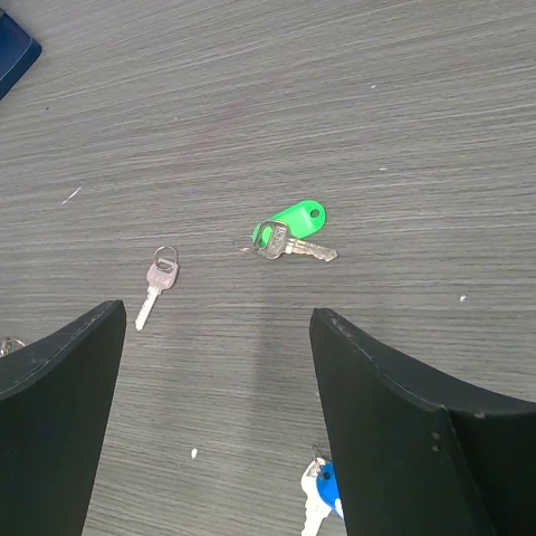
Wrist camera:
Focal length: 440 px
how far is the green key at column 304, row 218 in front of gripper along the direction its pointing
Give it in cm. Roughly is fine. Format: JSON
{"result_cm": 12}
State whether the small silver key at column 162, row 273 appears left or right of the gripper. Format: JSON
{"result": "left"}
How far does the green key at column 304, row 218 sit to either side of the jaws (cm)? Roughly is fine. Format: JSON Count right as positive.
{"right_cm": 5}
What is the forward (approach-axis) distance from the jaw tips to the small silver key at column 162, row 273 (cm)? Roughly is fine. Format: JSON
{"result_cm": 11}
